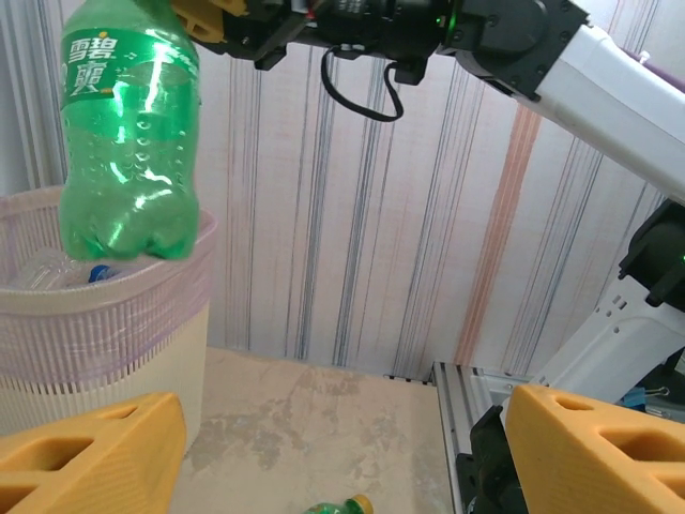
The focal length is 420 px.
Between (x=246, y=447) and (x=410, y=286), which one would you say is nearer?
(x=246, y=447)

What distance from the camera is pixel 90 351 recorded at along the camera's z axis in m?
0.333

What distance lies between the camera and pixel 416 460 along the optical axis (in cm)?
56.8

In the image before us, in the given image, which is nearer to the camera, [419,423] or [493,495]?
[493,495]

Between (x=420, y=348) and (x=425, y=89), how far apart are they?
44.9 cm

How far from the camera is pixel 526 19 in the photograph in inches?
10.03

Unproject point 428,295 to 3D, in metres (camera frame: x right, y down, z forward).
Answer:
(0.159, 0.071, 0.732)

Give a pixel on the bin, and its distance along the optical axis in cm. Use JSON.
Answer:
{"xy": [107, 321], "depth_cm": 33.1}

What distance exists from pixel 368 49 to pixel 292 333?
603 mm

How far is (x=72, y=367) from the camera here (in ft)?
1.089

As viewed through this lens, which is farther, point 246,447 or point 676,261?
point 246,447

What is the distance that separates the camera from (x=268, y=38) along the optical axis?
245 mm

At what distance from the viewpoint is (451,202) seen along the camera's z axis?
0.668 metres

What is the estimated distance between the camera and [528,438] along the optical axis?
0.084 metres

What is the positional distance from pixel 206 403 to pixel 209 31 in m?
0.528

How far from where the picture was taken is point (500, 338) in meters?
0.747

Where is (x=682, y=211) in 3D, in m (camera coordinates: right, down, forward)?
(0.292, -0.036, 0.350)

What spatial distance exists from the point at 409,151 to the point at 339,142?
109 millimetres
